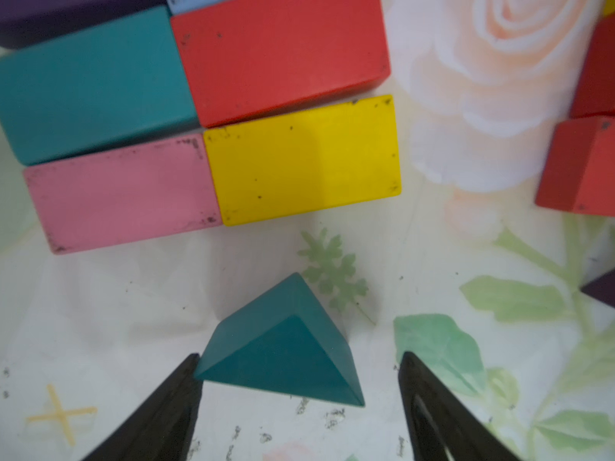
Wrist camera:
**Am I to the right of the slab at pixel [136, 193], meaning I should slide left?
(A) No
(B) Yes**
(B) Yes

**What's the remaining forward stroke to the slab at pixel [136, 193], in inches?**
0.7 in

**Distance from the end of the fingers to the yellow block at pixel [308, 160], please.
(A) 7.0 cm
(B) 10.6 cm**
(A) 7.0 cm

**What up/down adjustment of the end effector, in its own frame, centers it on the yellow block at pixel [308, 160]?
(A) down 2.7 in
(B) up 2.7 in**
(B) up 2.7 in

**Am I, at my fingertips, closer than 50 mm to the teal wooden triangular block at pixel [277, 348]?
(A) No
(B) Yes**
(B) Yes

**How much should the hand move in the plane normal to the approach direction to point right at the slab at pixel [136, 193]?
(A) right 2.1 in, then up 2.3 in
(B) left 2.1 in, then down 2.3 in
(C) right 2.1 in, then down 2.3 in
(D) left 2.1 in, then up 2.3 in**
(D) left 2.1 in, then up 2.3 in

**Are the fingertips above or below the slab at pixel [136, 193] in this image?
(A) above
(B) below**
(B) below

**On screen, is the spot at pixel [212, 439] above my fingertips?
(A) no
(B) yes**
(A) no

